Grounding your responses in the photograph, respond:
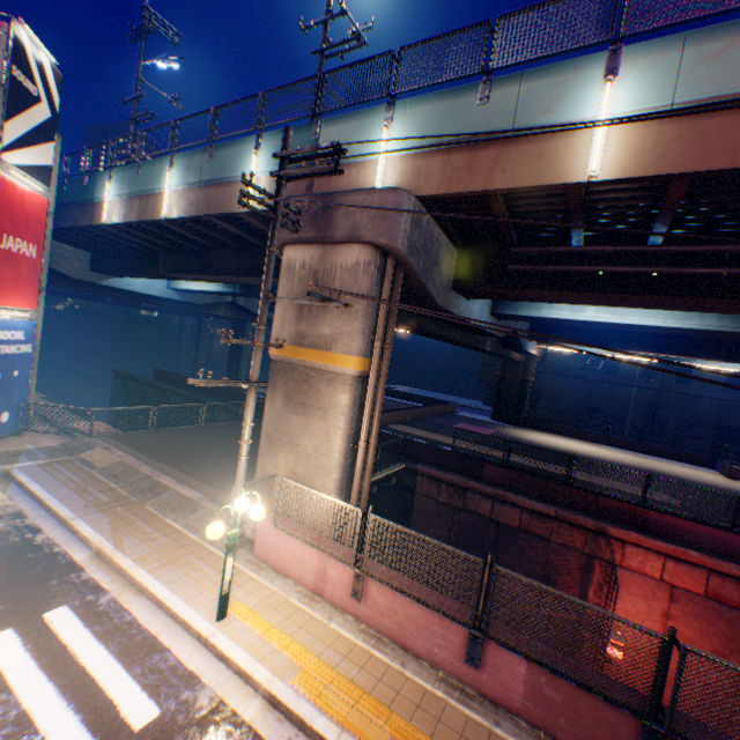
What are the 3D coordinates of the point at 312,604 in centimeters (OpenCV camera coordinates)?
(-117, 478, 755)

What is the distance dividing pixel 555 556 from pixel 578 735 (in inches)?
425

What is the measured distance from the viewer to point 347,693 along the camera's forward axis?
18.9 feet

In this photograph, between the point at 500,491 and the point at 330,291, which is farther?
the point at 500,491

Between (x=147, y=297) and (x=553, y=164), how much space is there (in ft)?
104

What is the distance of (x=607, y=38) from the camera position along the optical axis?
284 inches

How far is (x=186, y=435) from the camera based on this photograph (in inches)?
667

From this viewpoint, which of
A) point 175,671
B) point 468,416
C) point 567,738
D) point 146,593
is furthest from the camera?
point 468,416

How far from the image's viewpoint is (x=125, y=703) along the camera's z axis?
530 cm

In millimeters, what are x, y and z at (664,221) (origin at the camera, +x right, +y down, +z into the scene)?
(6648, -3357, 8359)

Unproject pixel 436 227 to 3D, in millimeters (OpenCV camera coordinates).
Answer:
(1908, -4098, 10617)

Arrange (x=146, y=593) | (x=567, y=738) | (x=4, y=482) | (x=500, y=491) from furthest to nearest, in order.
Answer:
1. (x=500, y=491)
2. (x=4, y=482)
3. (x=146, y=593)
4. (x=567, y=738)

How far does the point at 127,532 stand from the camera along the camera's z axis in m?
9.07

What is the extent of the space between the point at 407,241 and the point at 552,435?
30.2 m

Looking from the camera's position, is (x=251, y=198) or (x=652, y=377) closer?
(x=251, y=198)

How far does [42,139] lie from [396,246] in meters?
14.3

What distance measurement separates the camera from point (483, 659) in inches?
239

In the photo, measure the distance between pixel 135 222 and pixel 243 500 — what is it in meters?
15.3

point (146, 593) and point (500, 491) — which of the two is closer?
point (146, 593)

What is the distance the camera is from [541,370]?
149 ft

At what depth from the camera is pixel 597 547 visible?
559 inches

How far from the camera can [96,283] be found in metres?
26.2

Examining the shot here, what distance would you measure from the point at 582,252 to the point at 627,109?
3.67 meters
